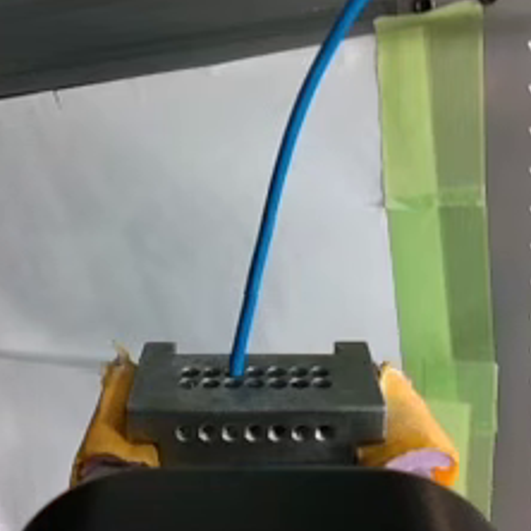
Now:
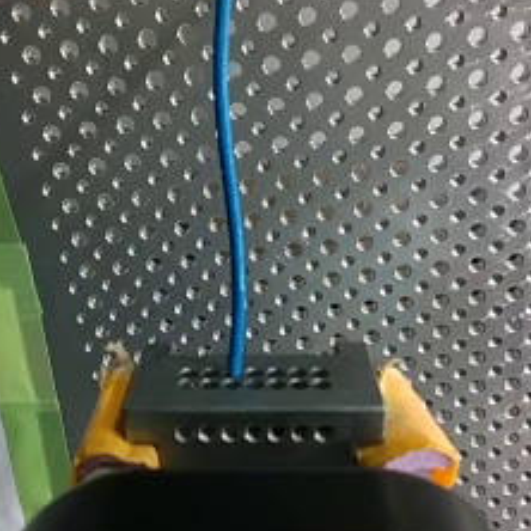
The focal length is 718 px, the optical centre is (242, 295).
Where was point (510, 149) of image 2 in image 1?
out of view
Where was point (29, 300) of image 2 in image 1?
[486, 417]
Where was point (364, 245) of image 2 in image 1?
out of view
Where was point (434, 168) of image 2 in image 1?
out of view
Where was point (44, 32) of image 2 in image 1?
out of view
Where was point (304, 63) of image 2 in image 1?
out of view
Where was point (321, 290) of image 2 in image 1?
out of view
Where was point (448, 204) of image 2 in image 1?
out of view
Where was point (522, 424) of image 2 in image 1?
out of view
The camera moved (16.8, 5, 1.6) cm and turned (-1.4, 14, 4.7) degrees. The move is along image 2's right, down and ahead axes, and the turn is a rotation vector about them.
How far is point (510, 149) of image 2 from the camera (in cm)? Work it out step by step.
Match in image 1: out of view, so can't triangulate
Depth by eye ≈ 37.2 cm
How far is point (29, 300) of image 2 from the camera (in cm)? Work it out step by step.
Match in image 1: (486, 417)
Lens distortion: small
Corrected for the turn = (486, 417) rotated by (1.4, -14, -4.7) degrees = (309, 381)
Disparity in x = 309 - 29 = 280 px
Pixels from centre = 309 - 242 = 67 px
Depth = (focal length × move right - pixels from centre × move ahead) / disparity = (718 × 16.8 - 67 × 1.6) / 280 = (12062.4 - 107.2) / 280 = 11955.2 / 280 = 42.7 cm
